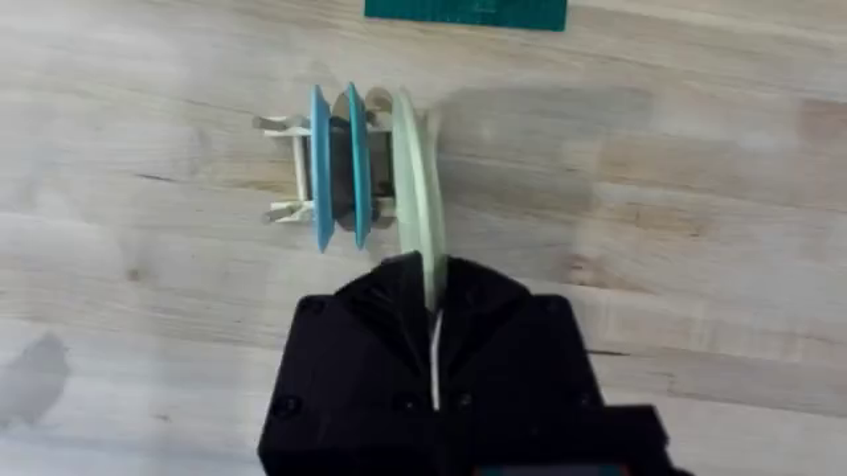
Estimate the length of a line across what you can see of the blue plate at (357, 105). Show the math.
True size ≈ 9.5 cm
Edges: (356, 91), (364, 240)
Size in pixels = √((364 − 356)² + (240 − 91)²) = 149 px
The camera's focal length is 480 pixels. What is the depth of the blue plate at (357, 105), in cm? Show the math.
Depth = focal length × true size ÷ size in pixels = 480 × 9.5 ÷ 149 = 30.6 cm
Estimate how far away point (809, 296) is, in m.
0.426
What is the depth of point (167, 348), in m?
0.418
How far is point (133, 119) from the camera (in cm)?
39.2
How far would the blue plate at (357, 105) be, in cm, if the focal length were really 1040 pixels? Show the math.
Depth = focal length × true size ÷ size in pixels = 1040 × 9.5 ÷ 149 = 66.3 cm
